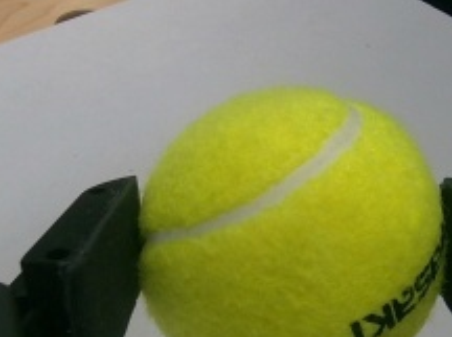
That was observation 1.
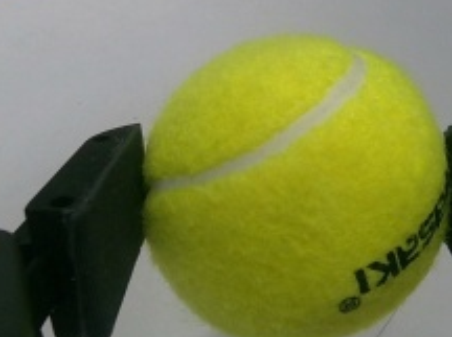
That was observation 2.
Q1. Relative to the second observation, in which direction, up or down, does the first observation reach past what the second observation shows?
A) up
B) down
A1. A

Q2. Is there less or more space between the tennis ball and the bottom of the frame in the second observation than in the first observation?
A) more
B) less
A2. A

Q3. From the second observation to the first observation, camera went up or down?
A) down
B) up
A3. B

